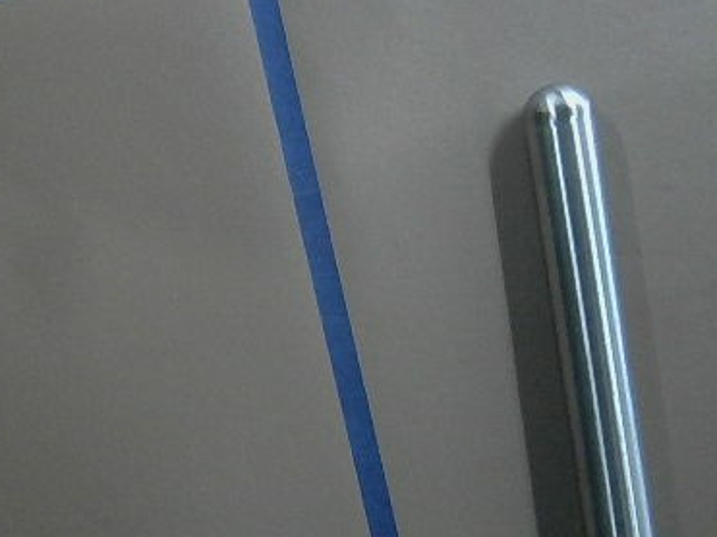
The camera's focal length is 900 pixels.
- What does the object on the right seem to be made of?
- It seems to be made of shiny metal.
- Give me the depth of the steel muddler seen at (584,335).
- 31.6 cm, roughly.
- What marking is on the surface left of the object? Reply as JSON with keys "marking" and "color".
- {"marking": "straight stripe", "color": "blue"}
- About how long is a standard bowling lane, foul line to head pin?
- About 18 metres (60 feet)
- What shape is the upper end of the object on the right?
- Rounded, like a dome
